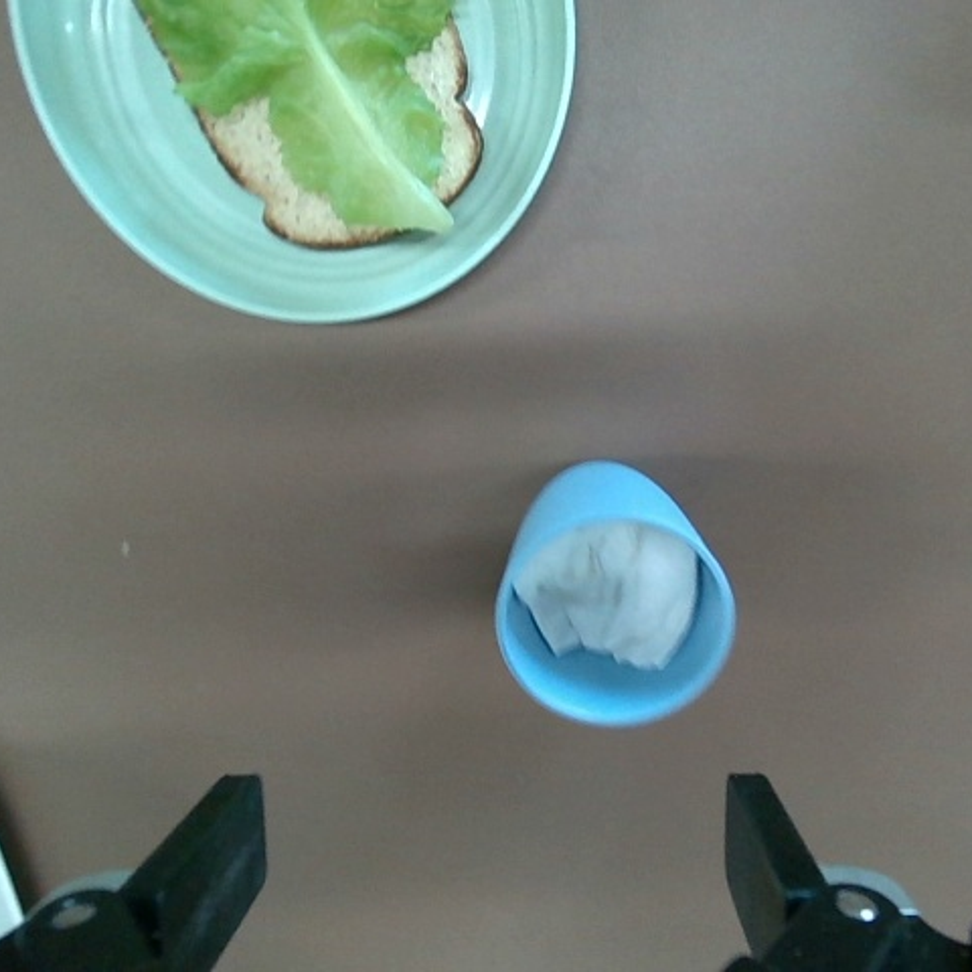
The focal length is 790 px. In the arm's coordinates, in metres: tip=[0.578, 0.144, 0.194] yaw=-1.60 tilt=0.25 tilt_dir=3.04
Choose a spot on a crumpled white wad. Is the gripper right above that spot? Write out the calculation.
Crumpled white wad: pixel (606, 594)
Where the gripper would land: (524, 549)
Offset right in the picture ≈ 0.030 m
Offset up in the picture ≈ -0.021 m
Picture right, in the arm's axes = (cos(yaw), sin(yaw)) = (cos(-1.60), sin(-1.60)) = (-0.029, -1.000)
Picture up, in the arm's axes = (-sin(yaw), cos(yaw)) = (1.000, -0.029)
Move = offset right · picture right + offset up · picture up = 0.030 · (-0.029, -1.000) + (-0.021) · (1.000, -0.029) = (-0.022, -0.029) m
Goal = tip + move = (0.578, 0.144) + (-0.022, -0.029) = (0.556, 0.115) m
Distance to move = √((-0.022)² + (-0.029)²) = 0.036 m
Lined up (within 0.02 m)? 0.036 ≥ 0.02, so no
